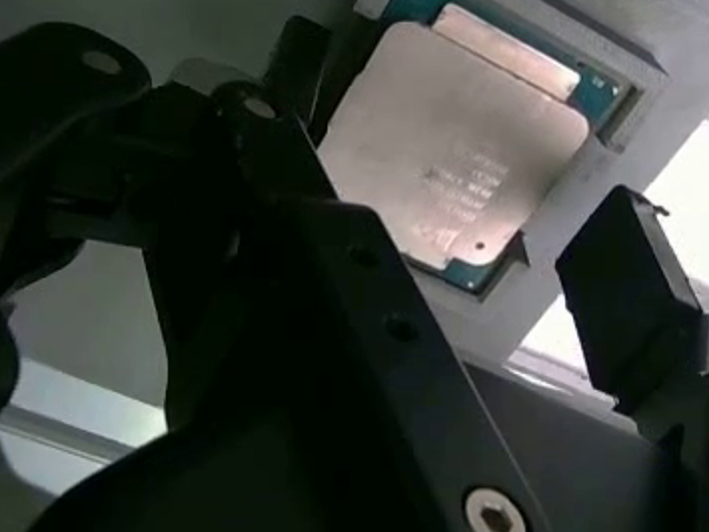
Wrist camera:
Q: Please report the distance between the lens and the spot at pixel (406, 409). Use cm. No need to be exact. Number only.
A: 7
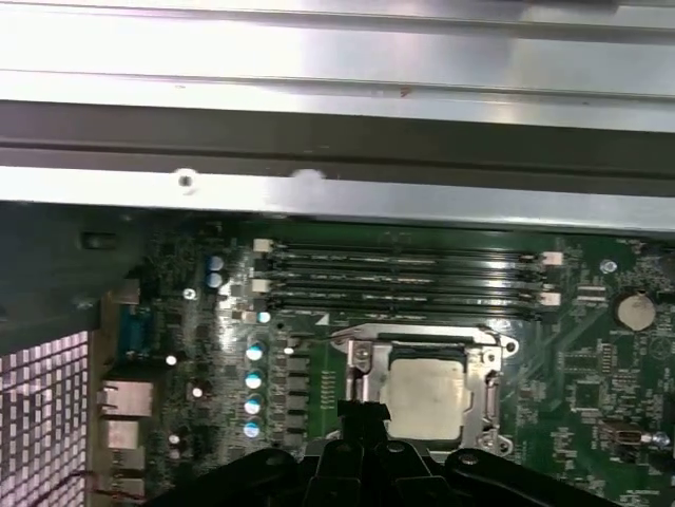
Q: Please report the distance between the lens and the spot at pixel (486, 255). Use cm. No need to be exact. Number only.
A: 23
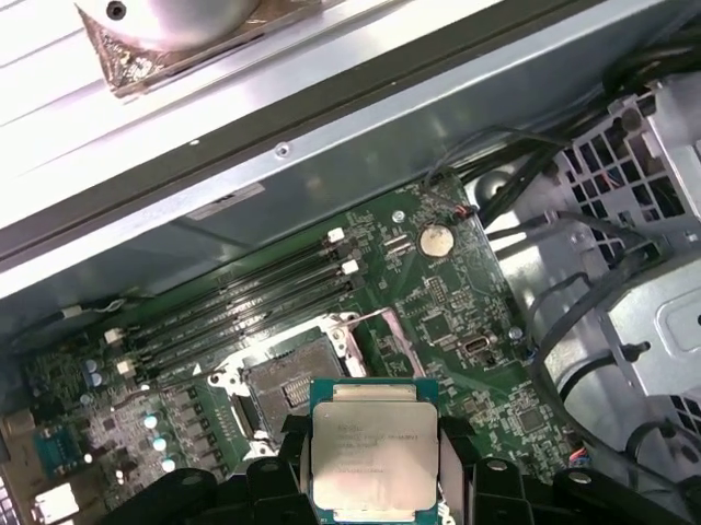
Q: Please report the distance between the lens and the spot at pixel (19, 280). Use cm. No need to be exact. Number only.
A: 13
